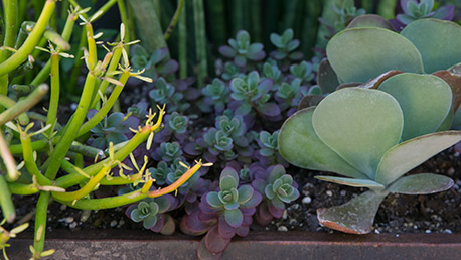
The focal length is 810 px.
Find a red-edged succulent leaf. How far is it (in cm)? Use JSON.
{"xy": [352, 214], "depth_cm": 95.3}
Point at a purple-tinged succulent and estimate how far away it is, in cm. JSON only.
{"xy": [420, 10], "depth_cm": 110.5}
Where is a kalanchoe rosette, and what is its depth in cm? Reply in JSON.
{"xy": [373, 143], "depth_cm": 94.6}
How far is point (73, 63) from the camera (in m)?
1.152
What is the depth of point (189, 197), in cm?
96.0
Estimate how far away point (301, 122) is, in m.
0.973
